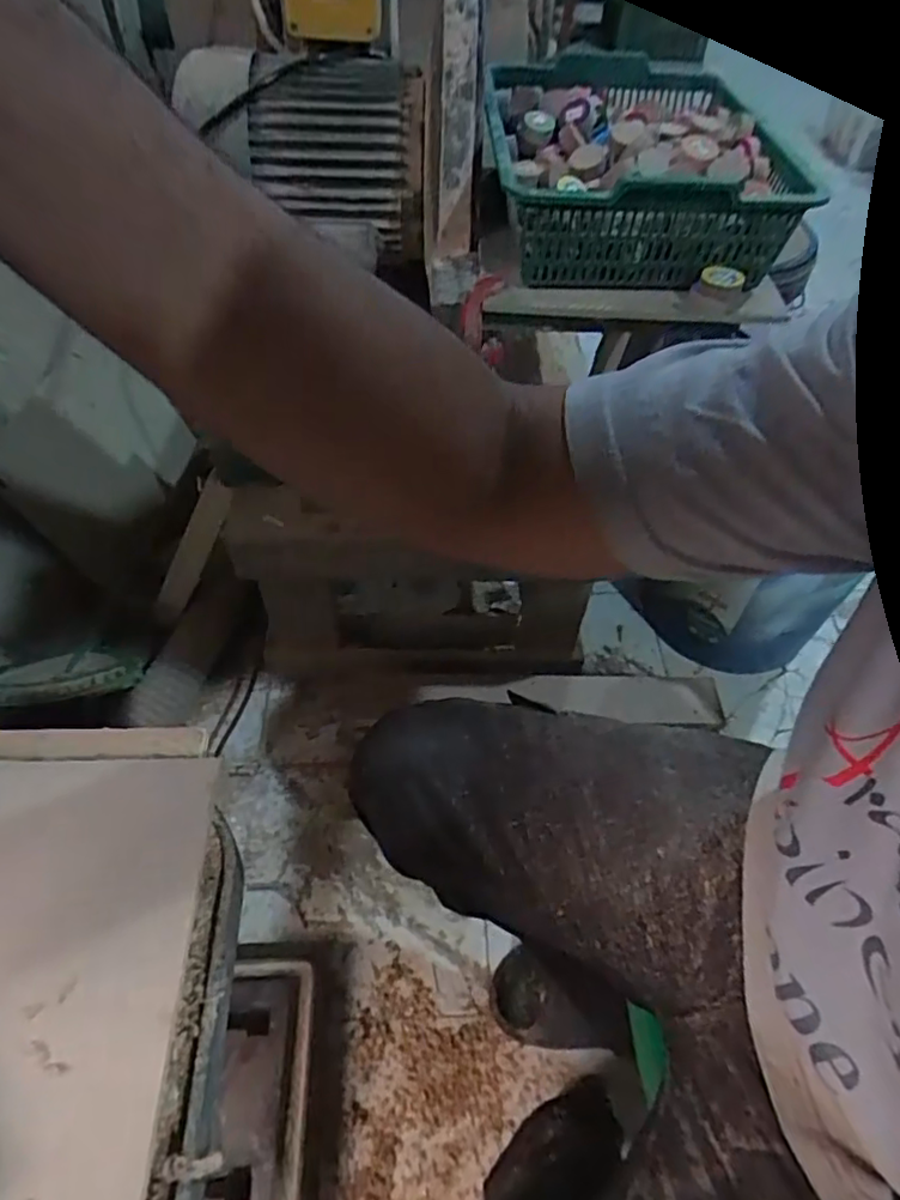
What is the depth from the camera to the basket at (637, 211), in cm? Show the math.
Edge pixels: (502, 191), (828, 191)
Real span across the view ≈ 27.7 cm
Span in pixels = 828 - 502 = 326 px
Focal length ≈ 690 px
Distance from the camera = focal length × real span / span in pixels = 690 × 27.7 / 326 = 58.6 cm
